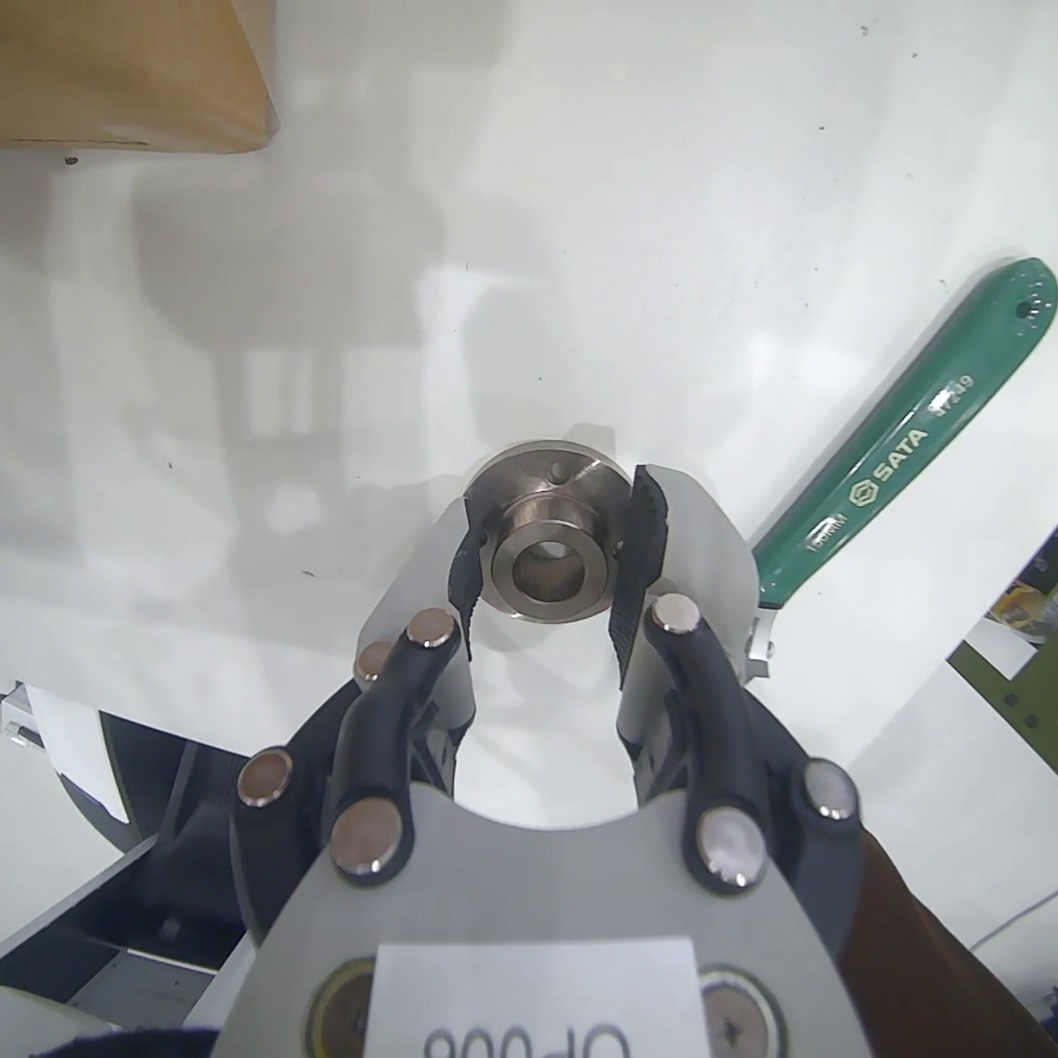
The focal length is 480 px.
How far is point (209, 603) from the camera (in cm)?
15.6
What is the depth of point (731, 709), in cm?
6.9
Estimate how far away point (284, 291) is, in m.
0.116
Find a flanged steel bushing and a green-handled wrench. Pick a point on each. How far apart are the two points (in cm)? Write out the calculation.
Flanged steel bushing: pixel (548, 583), depth ~ 12.2 cm
Green-handled wrench: pixel (920, 430), depth ~ 11.6 cm
Gap in the image plane ~ 10.1 cm
Depth gap = 12.2 - 11.6 = 0.6 cm
Straight-line distance = sqrt(gap in the image plane**2 + depth gap**2) = sqrt(10.1**2 + 0.6**2) = 10.1 cm
